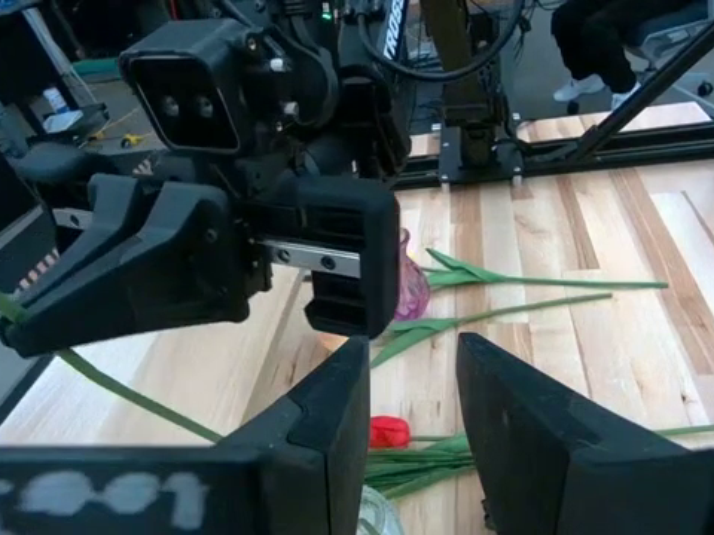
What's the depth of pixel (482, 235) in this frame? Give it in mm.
646 mm.
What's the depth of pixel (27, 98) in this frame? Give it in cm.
362.2 cm.
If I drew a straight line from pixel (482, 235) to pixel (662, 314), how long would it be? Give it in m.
0.237 m.
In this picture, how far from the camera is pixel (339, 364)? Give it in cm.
8.8 cm.
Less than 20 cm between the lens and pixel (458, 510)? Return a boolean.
False
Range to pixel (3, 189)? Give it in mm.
2914 mm.
